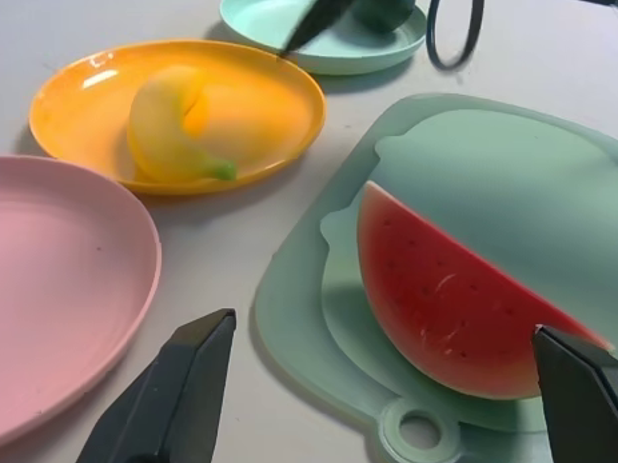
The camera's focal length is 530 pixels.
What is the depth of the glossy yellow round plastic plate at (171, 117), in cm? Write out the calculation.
Real size ≈ 19.9 cm
Endpoints: (30, 117), (323, 117)
Size in pixels = 323 − 30 = 293 px
Distance = focal length × real size / size in pixels = 530 × 19.9 / 293 = 36.0 cm
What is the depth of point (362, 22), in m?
0.525
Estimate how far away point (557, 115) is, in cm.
45.4
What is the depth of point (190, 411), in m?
0.095
